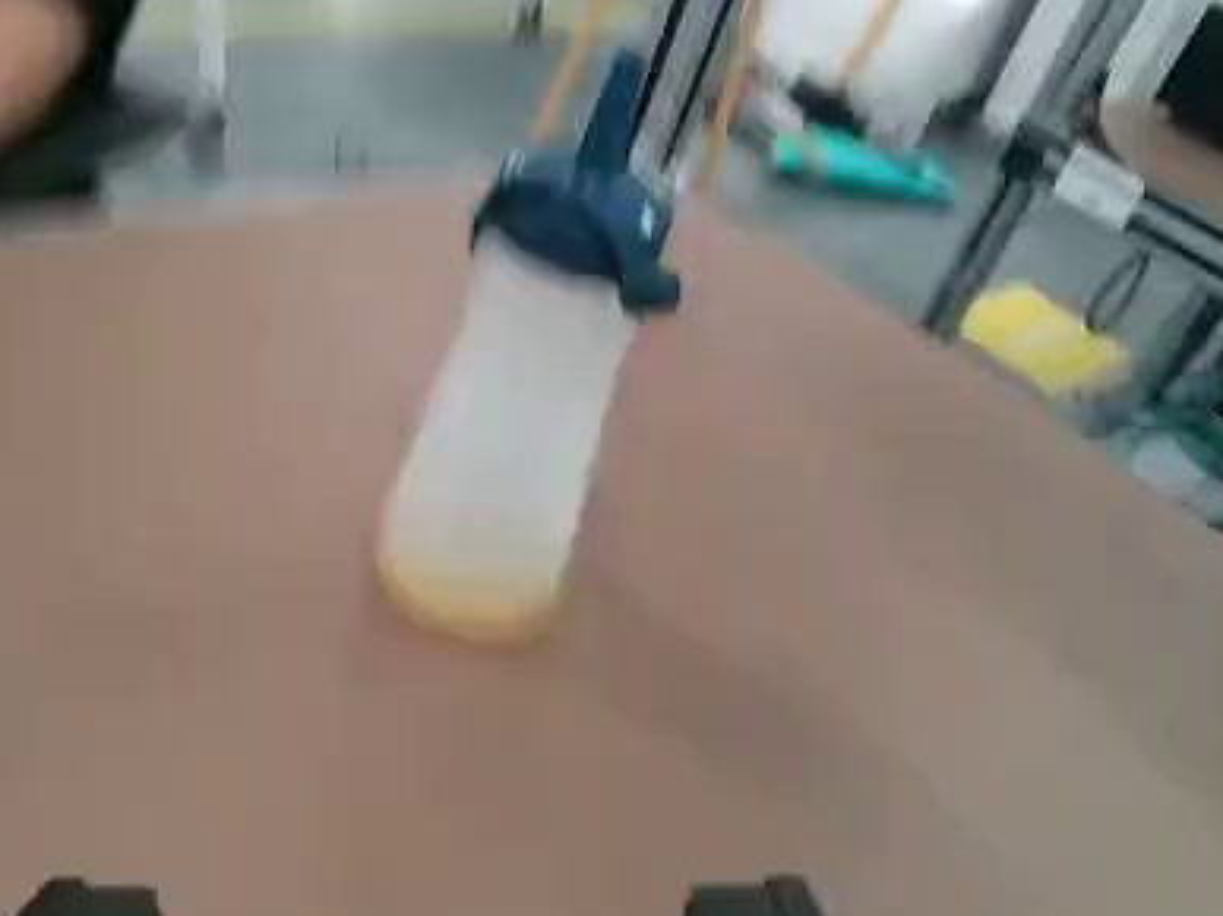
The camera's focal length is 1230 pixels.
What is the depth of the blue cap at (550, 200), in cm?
34.3
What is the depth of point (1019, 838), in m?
0.427
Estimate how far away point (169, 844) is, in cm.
33.5
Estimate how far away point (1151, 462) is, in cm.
226.7
